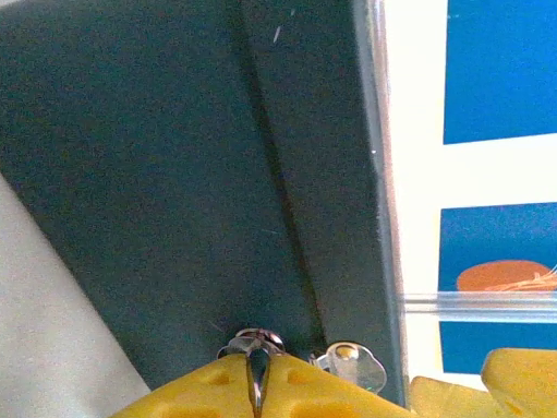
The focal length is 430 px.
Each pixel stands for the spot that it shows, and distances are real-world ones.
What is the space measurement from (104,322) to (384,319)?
0.238 ft

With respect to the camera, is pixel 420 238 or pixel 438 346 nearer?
pixel 420 238

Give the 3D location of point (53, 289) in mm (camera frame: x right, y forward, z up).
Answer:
(-52, 96, -19)

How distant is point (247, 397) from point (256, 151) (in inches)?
1.66

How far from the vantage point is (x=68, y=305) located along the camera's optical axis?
100 millimetres

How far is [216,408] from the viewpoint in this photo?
7.0 centimetres

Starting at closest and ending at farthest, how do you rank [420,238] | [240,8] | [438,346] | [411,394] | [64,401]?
[240,8], [64,401], [411,394], [420,238], [438,346]

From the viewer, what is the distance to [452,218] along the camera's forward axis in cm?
63.4

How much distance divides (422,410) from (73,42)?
23.3 centimetres

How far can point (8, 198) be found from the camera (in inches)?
3.39

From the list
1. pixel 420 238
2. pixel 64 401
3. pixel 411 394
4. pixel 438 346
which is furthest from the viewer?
pixel 438 346

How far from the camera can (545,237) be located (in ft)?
2.108

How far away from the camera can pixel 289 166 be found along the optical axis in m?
0.076

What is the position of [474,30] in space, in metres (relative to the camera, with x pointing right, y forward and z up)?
(0.182, 0.409, 0.166)

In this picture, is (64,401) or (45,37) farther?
(64,401)

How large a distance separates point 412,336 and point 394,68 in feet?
1.805

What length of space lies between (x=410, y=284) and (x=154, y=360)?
74.1 centimetres

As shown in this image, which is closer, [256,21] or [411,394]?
[256,21]

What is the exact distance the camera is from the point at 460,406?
22.6 centimetres

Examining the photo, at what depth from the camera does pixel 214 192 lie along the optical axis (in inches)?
3.21

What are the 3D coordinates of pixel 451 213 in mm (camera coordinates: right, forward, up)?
(246, 625, -6)

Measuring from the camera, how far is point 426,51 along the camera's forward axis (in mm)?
429

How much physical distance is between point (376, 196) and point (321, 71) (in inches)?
1.00
